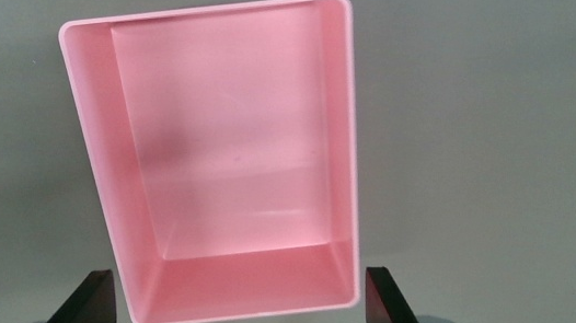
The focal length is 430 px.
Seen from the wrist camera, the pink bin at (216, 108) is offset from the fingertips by 4.4 centimetres left.
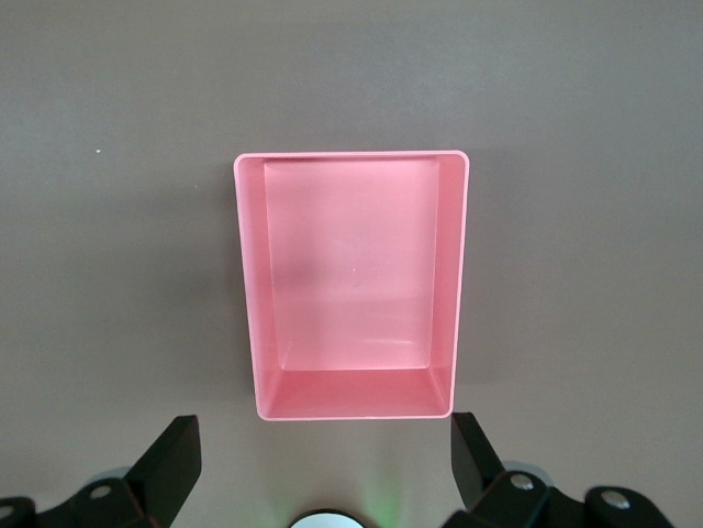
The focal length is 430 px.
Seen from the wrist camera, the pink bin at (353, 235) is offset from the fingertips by 1.3 centimetres right.
